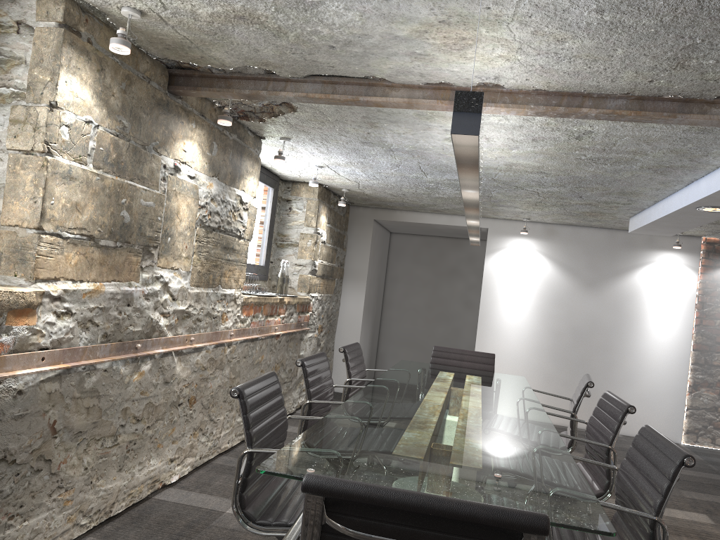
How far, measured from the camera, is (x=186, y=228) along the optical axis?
11.0 feet

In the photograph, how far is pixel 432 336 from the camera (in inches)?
327

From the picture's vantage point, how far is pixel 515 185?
487cm

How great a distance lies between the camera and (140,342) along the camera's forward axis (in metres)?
2.94

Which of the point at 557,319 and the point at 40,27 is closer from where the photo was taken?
the point at 40,27

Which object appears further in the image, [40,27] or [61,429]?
[61,429]

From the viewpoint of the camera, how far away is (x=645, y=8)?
74.2 inches

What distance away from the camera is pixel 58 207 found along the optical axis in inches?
91.4

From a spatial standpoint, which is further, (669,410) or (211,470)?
(669,410)

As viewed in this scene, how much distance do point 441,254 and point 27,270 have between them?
6.51m

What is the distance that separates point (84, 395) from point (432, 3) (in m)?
2.05

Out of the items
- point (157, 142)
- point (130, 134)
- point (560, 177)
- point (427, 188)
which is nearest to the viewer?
point (130, 134)

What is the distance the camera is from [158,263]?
309 cm

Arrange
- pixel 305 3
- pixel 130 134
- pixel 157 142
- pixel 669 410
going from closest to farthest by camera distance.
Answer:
pixel 305 3 → pixel 130 134 → pixel 157 142 → pixel 669 410

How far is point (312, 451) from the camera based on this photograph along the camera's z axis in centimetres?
188

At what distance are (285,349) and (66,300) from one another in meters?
2.99

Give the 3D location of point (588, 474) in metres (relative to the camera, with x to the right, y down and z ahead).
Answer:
(1.10, 0.99, 3.02)

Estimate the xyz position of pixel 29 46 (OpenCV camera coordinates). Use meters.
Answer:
(-1.21, -0.82, 2.29)

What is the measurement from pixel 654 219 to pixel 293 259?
10.2 ft

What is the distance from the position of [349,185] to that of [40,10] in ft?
12.1

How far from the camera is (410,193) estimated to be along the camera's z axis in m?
5.86

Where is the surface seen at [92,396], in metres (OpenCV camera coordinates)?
(-1.14, 0.54, 2.65)

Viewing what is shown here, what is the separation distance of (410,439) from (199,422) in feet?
6.43
